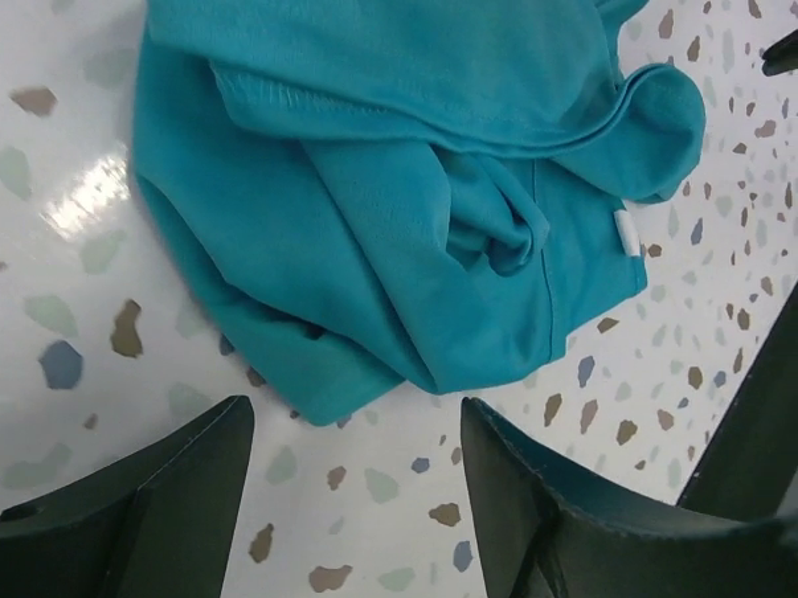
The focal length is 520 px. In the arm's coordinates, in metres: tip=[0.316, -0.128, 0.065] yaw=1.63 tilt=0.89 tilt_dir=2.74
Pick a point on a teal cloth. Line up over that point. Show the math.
Teal cloth: pixel (384, 184)
Going straight down, the gripper lands at: (296, 379)
Error right in the image ≈ 0.016 m
Error up in the image ≈ 0.066 m
Image right, in the arm's axes = (cos(yaw), sin(yaw)) = (cos(1.63), sin(1.63)) = (-0.059, 0.998)
Image up, in the arm's axes = (-sin(yaw), cos(yaw)) = (-0.998, -0.059)
Move = error right * image right + error up * image up = 0.016 * (-0.059, 0.998) + 0.066 * (-0.998, -0.059) = (-0.067, 0.012) m
Goal = tip + move = (0.316, -0.128) + (-0.067, 0.012) = (0.249, -0.116) m
Distance to move = sqrt((-0.067)^2 + 0.012^2) = 0.068 m
Lined up already (within 0.02 m)? 0.068 >= 0.02, so no
